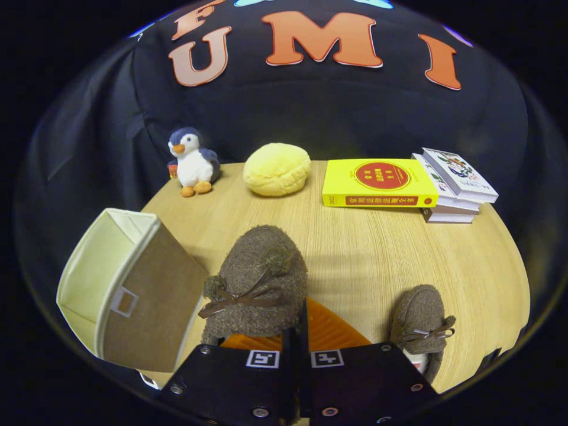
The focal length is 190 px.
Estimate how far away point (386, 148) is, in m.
0.56
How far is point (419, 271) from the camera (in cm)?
28.8
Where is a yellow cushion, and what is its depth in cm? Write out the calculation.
Location: (276, 169)
Edges: (244, 164), (308, 176)
Apparent size = √((308 - 244)² + (176 - 164)²) = 65 px
Physical size ≈ 15.7 cm
Distance = focal length · physical size / apparent size = 190 · 15.7 / 65 = 45.9 cm
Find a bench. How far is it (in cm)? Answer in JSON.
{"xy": [362, 248], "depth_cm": 34.2}
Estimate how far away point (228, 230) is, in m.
0.41
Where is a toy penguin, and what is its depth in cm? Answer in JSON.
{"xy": [191, 161], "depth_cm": 47.5}
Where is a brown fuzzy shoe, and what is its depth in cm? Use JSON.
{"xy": [255, 284], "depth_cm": 11.9}
